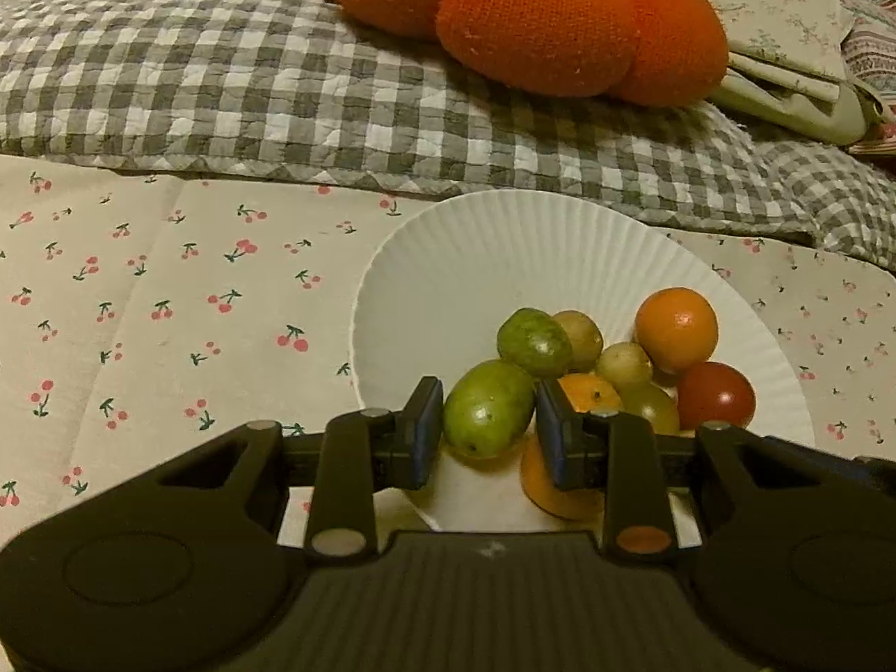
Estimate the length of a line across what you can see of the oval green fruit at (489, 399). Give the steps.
Real size ≈ 3.3 cm
Endpoints: (482, 461), (494, 359)
Apparent size = √((494 − 482)² + (461 − 359)²) = 103 px
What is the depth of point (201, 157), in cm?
26.1
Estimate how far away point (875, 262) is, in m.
0.42
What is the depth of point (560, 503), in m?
0.15
